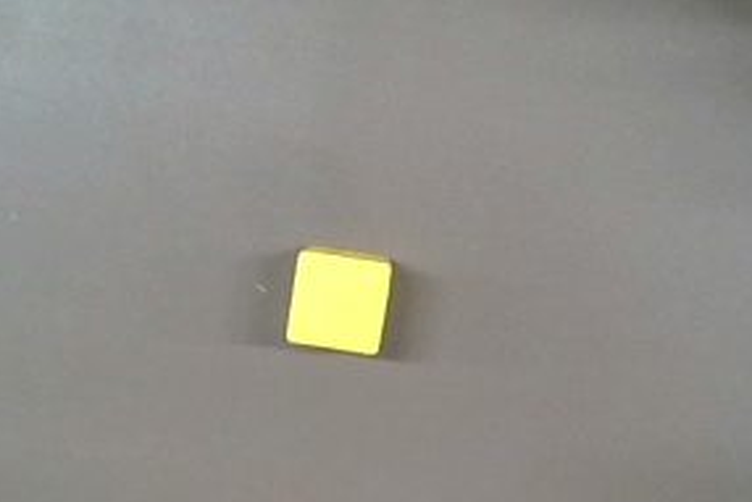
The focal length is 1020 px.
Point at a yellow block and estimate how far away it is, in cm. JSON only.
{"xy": [337, 314], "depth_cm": 53.9}
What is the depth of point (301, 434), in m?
0.60
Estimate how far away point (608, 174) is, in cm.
57.4
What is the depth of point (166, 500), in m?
0.61
